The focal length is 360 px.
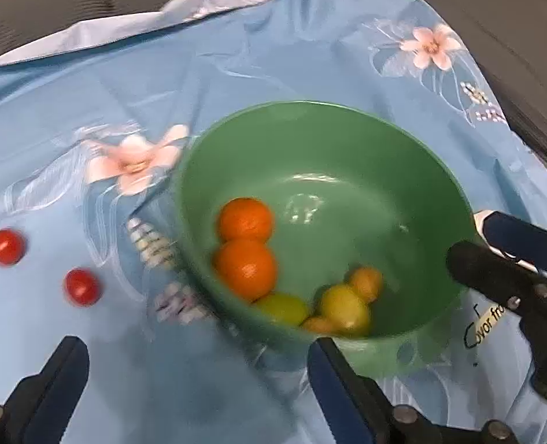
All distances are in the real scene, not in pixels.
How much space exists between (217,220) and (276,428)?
154mm

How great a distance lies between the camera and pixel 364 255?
11.11 inches

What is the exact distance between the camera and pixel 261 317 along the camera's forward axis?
16.2cm

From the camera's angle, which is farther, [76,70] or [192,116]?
[76,70]

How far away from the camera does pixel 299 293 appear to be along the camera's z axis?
253mm

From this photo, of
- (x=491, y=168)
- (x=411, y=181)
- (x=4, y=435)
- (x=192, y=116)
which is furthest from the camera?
(x=491, y=168)

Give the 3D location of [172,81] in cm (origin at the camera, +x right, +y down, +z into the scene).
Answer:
(-12.3, -18.4, 42.0)

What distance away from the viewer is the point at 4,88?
1.260 feet

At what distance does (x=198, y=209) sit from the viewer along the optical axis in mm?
241

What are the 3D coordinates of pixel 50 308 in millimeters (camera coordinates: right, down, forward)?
(-164, 63, 220)

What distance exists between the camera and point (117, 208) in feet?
0.812

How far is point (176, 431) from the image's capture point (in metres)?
0.180

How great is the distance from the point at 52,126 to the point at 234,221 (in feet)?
0.886

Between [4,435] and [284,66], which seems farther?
[284,66]

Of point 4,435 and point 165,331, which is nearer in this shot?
point 4,435

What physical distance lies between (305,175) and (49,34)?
17.61 inches

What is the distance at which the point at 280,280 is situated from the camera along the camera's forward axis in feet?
0.843

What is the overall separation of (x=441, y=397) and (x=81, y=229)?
313 mm

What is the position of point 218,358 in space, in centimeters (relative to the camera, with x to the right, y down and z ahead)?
(-3.0, 7.8, 19.1)

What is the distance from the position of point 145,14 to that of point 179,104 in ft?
0.761

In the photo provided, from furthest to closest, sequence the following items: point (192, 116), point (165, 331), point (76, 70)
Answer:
point (76, 70) → point (192, 116) → point (165, 331)

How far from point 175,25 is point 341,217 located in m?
0.430

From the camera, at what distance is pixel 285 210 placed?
0.297 m
